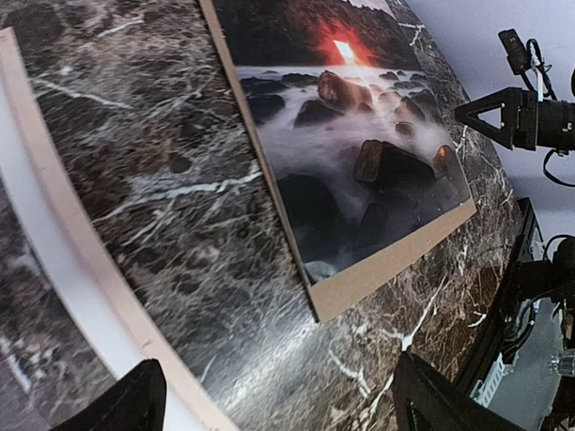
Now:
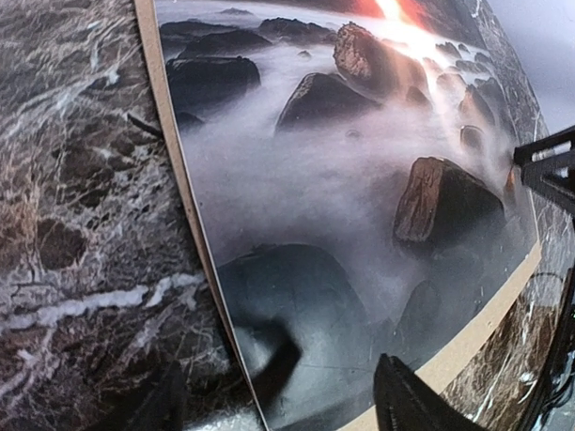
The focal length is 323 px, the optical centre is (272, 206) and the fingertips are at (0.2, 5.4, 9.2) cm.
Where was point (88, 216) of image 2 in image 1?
[192, 152]
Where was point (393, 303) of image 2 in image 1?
[357, 210]
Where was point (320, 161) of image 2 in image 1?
[314, 141]
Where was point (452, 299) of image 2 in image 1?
[395, 216]
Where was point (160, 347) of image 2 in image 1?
[222, 211]
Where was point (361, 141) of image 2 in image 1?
[333, 131]
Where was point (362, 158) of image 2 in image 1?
[334, 139]
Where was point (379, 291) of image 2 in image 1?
[348, 202]
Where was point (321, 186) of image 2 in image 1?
[315, 151]
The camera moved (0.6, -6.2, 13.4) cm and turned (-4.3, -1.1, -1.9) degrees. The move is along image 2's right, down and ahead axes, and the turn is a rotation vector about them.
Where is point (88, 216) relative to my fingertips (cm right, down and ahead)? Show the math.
In image 1: (192, 152)
Lens distortion: too large to triangulate
Depth: about 9.1 cm
Right of the camera: about -5.8 cm
Down from the camera: about 0.3 cm
Offset = (right, down, depth) - fingertips = (-5.8, 0.3, 9.1) - (0.2, 5.4, 9.2) = (-6.0, -5.1, -0.1) cm
Between the fingers? no
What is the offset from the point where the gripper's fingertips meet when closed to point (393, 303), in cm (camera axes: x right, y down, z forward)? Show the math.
In image 1: (357, 210)
Lens distortion: too large to triangulate
Depth: about 13.9 cm
Right of the camera: about 5.6 cm
Down from the camera: about 4.5 cm
Offset = (right, down, depth) - fingertips = (5.6, 4.5, 13.9) - (0.2, 5.4, 9.2) = (5.4, -0.9, 4.7) cm
Between the fingers? no
